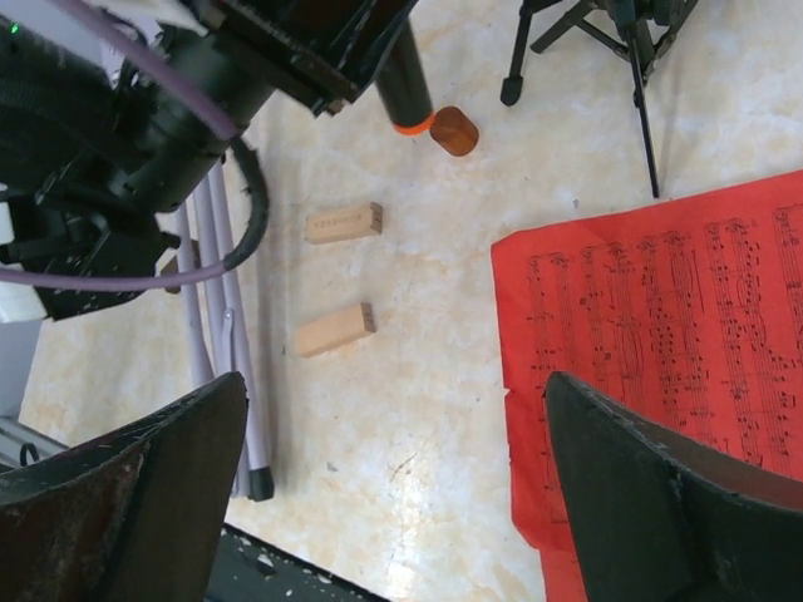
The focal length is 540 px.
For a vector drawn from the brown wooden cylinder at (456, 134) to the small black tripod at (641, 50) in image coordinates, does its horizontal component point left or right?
right
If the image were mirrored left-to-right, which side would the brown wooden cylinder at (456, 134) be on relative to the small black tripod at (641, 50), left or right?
right
